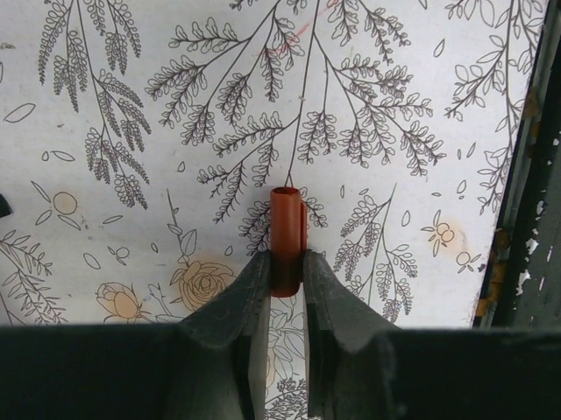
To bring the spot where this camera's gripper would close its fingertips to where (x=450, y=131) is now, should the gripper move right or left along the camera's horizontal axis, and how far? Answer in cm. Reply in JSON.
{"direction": "right", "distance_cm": 5.6}

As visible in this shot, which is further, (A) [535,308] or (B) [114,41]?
(A) [535,308]

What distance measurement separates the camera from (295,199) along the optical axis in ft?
0.435

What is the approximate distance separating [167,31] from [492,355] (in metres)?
0.130

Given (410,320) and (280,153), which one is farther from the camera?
(410,320)

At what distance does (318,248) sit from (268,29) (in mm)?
81

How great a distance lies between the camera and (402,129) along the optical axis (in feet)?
0.433

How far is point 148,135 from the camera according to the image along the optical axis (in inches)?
5.39

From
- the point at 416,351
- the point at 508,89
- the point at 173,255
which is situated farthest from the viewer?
the point at 173,255

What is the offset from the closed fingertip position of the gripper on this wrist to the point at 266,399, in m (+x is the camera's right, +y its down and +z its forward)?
(-0.011, 0.070, 0.029)

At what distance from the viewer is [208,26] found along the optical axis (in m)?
0.124

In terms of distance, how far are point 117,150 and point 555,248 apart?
0.568 feet

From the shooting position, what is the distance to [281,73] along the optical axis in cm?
12.7

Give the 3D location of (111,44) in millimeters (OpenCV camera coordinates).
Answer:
(-56, -55, 127)

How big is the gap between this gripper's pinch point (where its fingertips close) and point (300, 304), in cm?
2.3

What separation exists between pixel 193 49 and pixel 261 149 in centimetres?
4.0

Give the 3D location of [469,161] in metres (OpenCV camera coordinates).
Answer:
(0.069, -0.018, 0.135)

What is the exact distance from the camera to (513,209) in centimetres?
14.1

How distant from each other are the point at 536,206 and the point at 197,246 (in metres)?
0.132

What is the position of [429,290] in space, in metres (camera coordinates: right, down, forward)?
(0.063, 0.034, 0.155)

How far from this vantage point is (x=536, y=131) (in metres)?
0.130

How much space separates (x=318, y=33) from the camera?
12.3cm

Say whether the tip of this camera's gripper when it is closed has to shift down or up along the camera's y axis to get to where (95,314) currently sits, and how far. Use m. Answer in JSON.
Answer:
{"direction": "down", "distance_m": 0.025}

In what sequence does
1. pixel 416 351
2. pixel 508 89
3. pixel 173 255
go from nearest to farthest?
1. pixel 416 351
2. pixel 508 89
3. pixel 173 255

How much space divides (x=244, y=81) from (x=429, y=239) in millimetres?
92

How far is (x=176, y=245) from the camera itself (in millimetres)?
152
